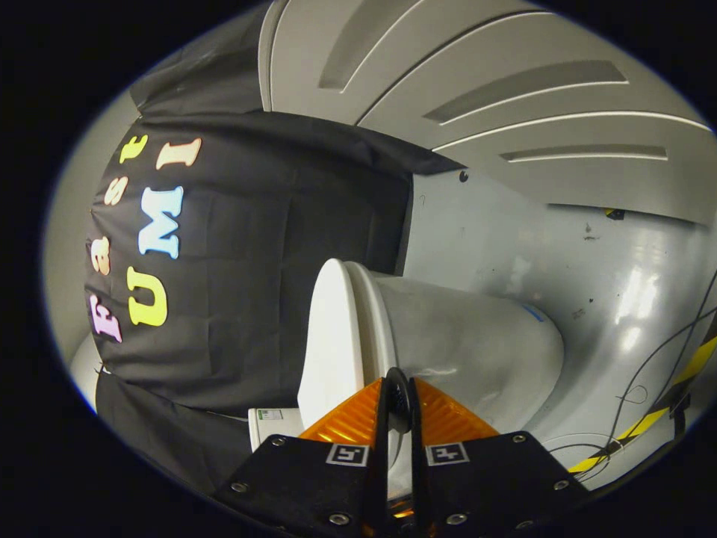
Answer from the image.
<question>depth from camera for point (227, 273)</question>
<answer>1.003 metres</answer>
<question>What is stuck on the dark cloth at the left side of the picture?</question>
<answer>Colourful letters</answer>
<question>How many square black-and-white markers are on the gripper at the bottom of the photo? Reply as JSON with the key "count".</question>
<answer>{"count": 2}</answer>
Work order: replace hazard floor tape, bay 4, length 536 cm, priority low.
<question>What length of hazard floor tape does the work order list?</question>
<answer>The work order lists 536 cm of hazard floor tape.</answer>
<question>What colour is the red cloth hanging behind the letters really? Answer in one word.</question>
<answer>Black</answer>
